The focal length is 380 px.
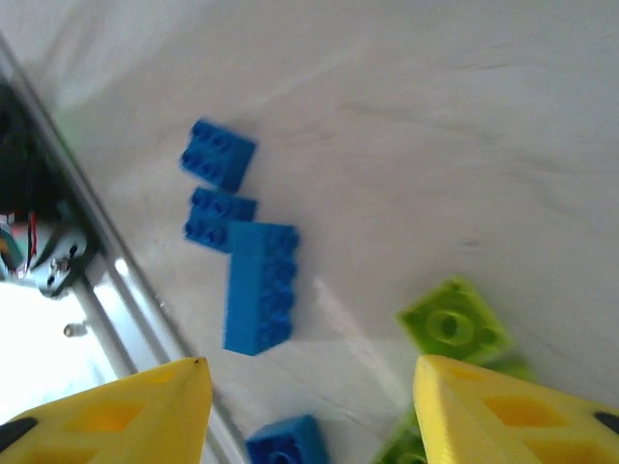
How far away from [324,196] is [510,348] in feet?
0.361

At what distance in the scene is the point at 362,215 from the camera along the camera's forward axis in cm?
19.1

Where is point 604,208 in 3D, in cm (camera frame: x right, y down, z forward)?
(11.7, -1.0, 14.7)

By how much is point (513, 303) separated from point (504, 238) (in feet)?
0.091

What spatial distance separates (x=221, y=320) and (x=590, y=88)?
21.1cm

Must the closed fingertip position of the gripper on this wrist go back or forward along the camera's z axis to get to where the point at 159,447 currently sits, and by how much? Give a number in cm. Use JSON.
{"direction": "back", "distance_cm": 2.9}

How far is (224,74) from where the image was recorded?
0.757 ft

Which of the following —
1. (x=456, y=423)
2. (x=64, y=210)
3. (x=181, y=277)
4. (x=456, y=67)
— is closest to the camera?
(x=456, y=423)

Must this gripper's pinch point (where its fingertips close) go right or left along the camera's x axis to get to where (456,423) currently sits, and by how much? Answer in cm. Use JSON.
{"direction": "right", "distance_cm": 2.6}

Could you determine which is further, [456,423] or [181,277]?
[181,277]

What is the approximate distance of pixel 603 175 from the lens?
0.148 meters

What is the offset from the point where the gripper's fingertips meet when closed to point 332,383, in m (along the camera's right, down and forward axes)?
(0.013, 0.042, 0.102)

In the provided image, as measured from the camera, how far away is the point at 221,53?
232mm

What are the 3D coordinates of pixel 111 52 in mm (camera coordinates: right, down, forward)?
(-142, -133, 277)

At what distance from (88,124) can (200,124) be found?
13.2cm

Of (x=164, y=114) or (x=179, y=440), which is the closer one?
(x=179, y=440)

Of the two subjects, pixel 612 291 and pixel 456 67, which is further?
pixel 456 67

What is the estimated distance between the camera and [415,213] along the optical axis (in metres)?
0.179

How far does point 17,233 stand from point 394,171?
0.304 metres

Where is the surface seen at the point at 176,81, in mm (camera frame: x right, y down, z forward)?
(-84, -100, 248)

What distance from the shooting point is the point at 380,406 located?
0.603 feet

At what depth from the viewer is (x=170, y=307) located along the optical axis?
0.804 ft

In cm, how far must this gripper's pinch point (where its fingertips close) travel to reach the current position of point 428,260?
10.3

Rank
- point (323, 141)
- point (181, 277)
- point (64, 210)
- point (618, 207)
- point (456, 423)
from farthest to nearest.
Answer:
point (64, 210) > point (181, 277) > point (323, 141) > point (618, 207) > point (456, 423)

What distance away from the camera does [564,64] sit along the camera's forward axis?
154mm

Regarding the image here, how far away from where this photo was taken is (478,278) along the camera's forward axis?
0.167 metres

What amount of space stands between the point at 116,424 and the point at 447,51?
18.8 centimetres
